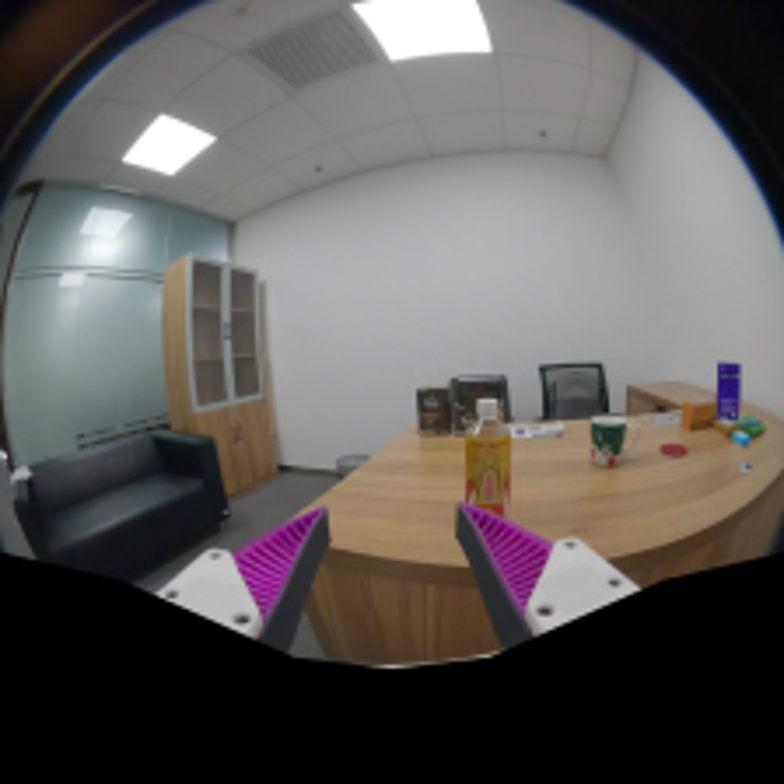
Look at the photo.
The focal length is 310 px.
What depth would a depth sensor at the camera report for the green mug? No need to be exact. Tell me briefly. Around 50 cm.
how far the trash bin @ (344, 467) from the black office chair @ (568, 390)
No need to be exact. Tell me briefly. ~151 cm
